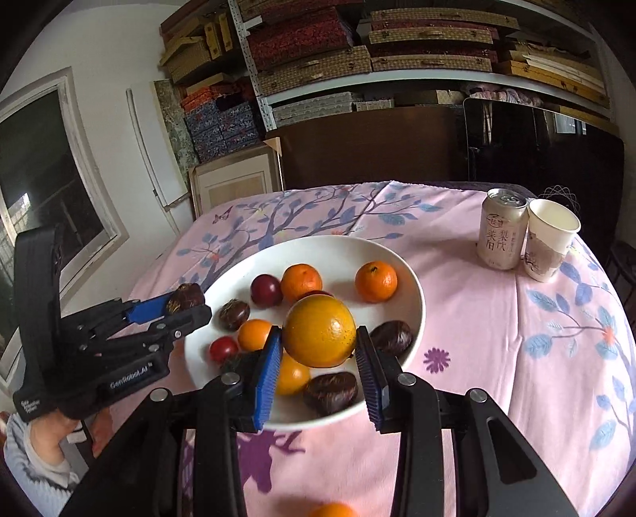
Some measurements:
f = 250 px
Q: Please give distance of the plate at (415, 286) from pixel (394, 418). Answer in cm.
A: 18.2 cm
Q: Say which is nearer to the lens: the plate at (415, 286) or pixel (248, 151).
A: the plate at (415, 286)
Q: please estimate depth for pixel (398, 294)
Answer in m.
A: 0.246 m
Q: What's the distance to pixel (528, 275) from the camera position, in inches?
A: 8.9 in
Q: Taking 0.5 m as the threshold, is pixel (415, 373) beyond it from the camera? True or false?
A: false
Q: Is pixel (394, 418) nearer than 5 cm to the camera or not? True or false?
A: false
